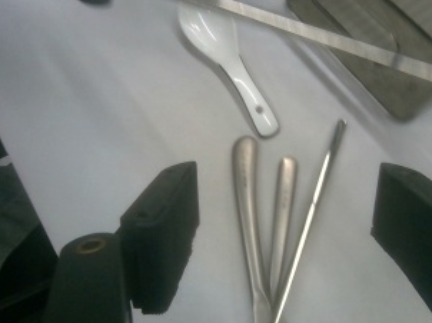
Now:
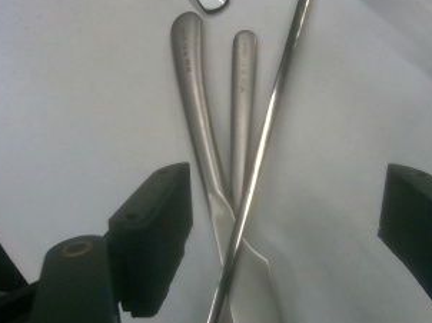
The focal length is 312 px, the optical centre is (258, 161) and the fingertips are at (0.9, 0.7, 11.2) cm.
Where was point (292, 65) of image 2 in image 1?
[323, 189]
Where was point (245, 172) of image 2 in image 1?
[281, 273]
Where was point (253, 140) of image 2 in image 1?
[289, 248]
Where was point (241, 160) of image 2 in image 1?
[278, 264]
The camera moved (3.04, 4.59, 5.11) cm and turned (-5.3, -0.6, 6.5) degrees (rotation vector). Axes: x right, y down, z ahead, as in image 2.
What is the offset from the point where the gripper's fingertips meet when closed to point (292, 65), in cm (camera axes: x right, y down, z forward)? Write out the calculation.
In image 1: (323, 189)
Lens distortion: small
Without the rotation = (323, 189) rotated by (5.3, 0.6, -6.5) degrees = (327, 152)
Parallax in y = 152 - 65 = 87 px
Pixels from centre = 152 - 161 = -9 px
Depth = (focal length * move down - pixels from centre * move ahead) / parallax = (312 * 4.59 - (-9) * 5.11) / 87 = (1432.08 - (-45.99)) / 87 = 1478.07 / 87 = 17.0 cm
Right of the camera = (x - centre x) * depth / focal length = (292 - 258) * 17.0 / 312 = 1.9 cm
Down from the camera = (y - centre y) * depth / focal length = (65 - 161) * 17.0 / 312 = -5.2 cm
Offset = (right, down, depth) - fingertips = (1.9, -5.2, 17.0) - (0.9, 0.7, 11.2) = (1.0, -5.9, 5.8) cm
Between the fingers? no
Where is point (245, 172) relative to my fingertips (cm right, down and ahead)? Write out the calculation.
In image 1: (281, 273)
Lens distortion: small
Without the rotation = (281, 273) rotated by (5.3, 0.6, -6.5) degrees = (294, 238)
Parallax in y = 238 - 172 = 66 px
Pixels from centre = 238 - 161 = 77 px
Depth = (focal length * move down - pixels from centre * move ahead) / parallax = (312 * 4.59 - 77 * 5.11) / 66 = (1432.08 - 393.47) / 66 = 1038.61 / 66 = 15.7 cm
Right of the camera = (x - centre x) * depth / focal length = (245 - 258) * 15.7 / 312 = -0.7 cm
Down from the camera = (y - centre y) * depth / focal length = (172 - 161) * 15.7 / 312 = 0.6 cm
Offset = (right, down, depth) - fingertips = (-0.7, 0.6, 15.7) - (0.9, 0.7, 11.2) = (-1.6, -0.1, 4.5) cm
Between the fingers? no
